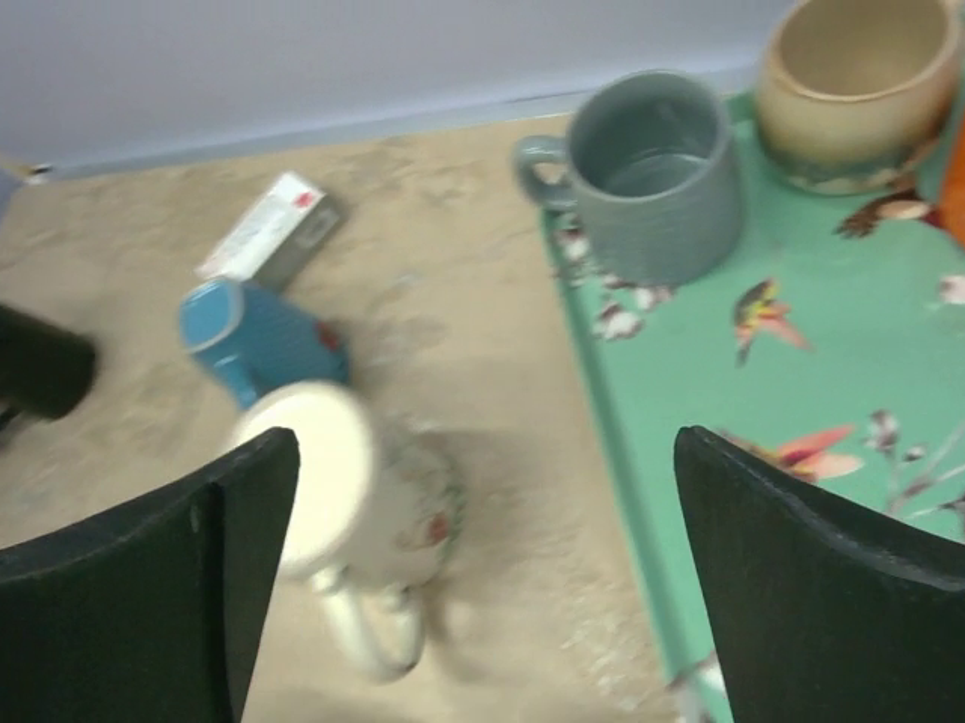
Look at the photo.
**After a pan to centre the grey mug located at 670,204 that goes twice as far as needed, on which side of centre does the grey mug located at 670,204 end up, left or right?**
left

**If the gripper pulled the grey mug located at 670,204 sideways toward itself, which way would the grey mug located at 670,204 slide, left or right, from the camera's view?**
left

